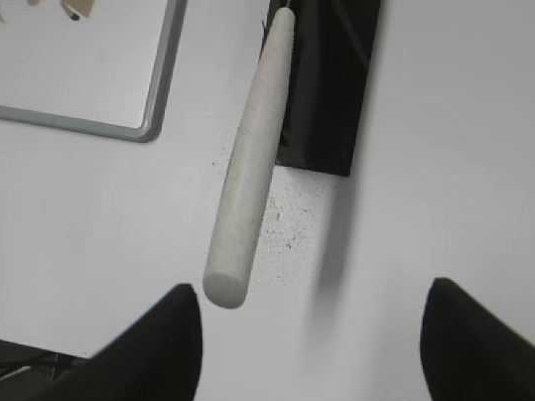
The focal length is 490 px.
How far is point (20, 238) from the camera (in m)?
0.359
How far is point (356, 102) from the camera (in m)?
0.347
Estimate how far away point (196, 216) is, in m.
0.352
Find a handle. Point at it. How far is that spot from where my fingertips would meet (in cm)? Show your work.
Where the fingertips would meet: at (312, 321), depth ≈ 12.1 cm
Handle: at (246, 188), depth ≈ 19.9 cm
Forward = object depth − fingertip depth = 19.9 − 12.1 = 7.8 cm
Right of the fingertips ≈ -2.8 cm
Down from the fingertips ≈ -3.8 cm
Straight-line distance = √(forward² + right² + down²) = √(7.8² + (-2.8)² + (-3.8)²) = 9.1 cm
